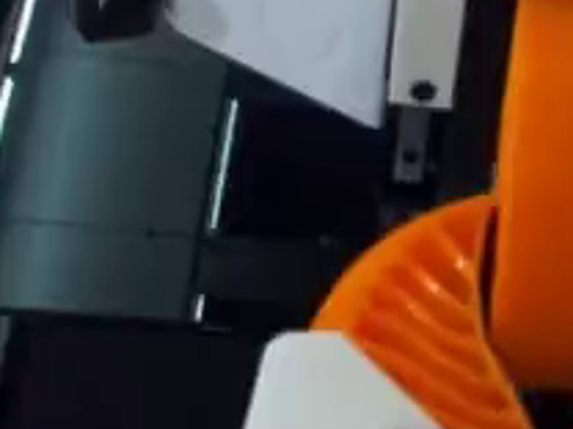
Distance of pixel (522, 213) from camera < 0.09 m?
No
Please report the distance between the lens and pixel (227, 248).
4.15 m
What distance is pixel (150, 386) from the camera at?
1.65 m
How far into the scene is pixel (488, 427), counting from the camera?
0.15 m
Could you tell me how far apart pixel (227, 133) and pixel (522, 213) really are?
3.91 m
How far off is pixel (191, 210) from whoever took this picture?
4.01 m
